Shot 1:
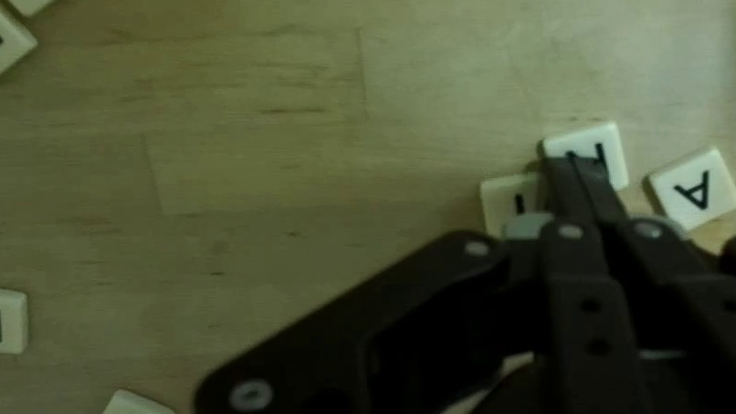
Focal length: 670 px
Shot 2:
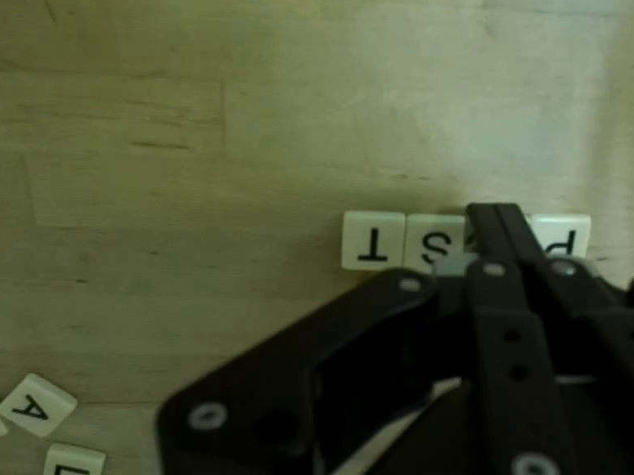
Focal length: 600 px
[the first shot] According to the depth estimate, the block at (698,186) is 17.6 cm from the camera.
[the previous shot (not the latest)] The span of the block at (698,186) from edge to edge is 2.1 cm.
